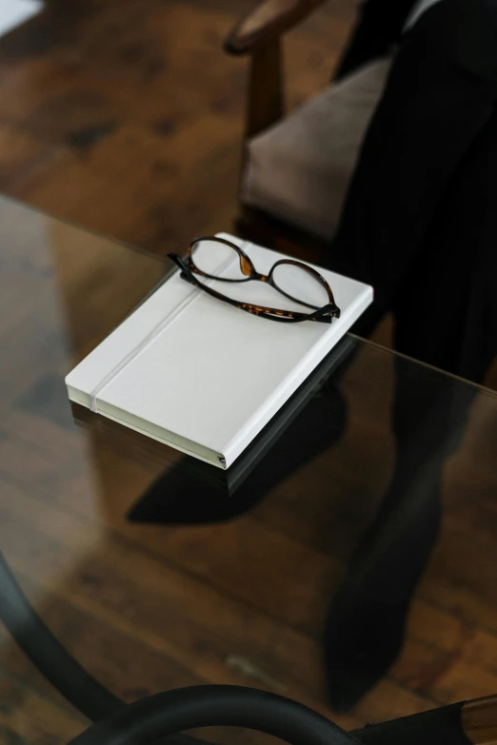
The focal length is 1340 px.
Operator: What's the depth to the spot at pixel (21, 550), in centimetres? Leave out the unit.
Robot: 103
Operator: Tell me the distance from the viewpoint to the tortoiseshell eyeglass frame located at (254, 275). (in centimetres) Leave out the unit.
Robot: 113
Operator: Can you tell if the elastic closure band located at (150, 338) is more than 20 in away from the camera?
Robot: yep
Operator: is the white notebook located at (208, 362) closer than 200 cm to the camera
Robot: yep
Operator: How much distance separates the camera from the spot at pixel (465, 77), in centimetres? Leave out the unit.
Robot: 133
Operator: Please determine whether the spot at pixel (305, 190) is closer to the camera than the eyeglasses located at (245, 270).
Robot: nope
